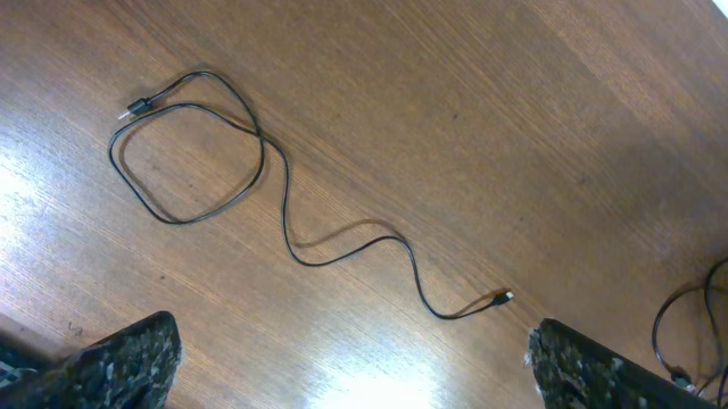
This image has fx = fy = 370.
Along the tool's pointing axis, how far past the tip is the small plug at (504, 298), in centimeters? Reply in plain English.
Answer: Projected onto the approach axis, the distance from the fingertips to the small plug at (504, 298) comes to 26.7 centimetres.
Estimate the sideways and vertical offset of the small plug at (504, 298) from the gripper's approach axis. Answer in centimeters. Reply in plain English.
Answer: To line the gripper up with the small plug at (504, 298) in its own frame, it should move 16.2 centimetres right and 21.4 centimetres down.
